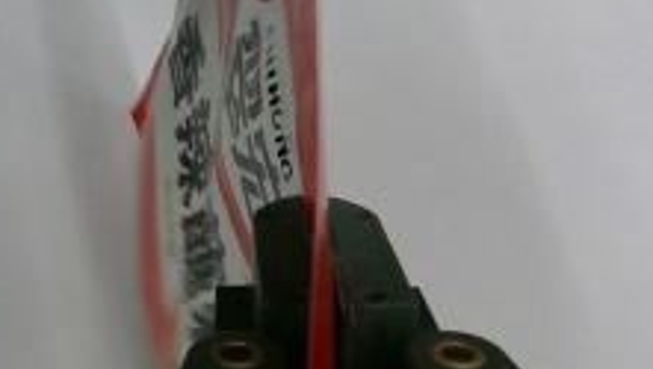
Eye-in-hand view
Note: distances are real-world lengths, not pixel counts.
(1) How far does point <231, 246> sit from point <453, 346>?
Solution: 8.5 centimeters
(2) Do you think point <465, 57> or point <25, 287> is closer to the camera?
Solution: point <25, 287>
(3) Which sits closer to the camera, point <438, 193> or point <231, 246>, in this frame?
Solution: point <231, 246>
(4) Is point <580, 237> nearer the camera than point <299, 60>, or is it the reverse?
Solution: point <299, 60>
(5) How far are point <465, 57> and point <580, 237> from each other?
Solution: 10.5 centimeters
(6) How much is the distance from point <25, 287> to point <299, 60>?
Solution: 19.6 centimeters
